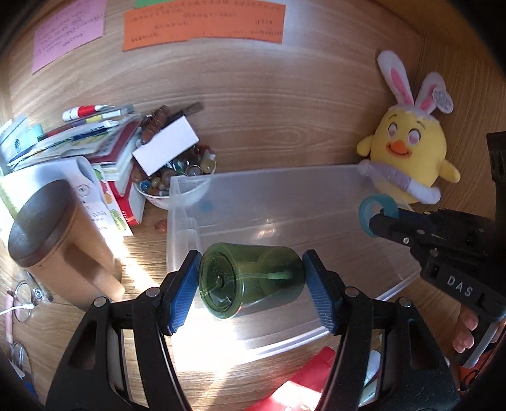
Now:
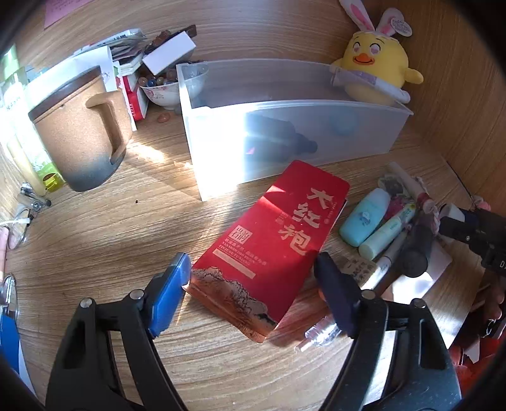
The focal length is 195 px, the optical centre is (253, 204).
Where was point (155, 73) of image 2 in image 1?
[149, 174]
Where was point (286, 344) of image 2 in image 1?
out of view
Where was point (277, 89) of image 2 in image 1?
[296, 201]
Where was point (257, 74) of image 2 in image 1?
[273, 189]
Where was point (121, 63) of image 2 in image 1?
[104, 167]
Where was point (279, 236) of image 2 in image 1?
out of view
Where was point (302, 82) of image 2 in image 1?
[327, 190]
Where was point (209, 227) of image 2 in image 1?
[207, 390]
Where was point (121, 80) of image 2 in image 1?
[107, 185]
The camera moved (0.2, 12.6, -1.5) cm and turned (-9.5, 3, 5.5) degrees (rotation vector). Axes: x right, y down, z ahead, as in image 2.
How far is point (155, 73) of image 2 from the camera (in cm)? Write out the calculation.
Same point in image 1: (149, 174)
Lens distortion: too large to triangulate
Estimated depth: about 19.8 cm
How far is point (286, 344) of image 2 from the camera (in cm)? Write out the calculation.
Same point in image 1: out of view, so can't triangulate
Estimated depth: about 9.5 cm
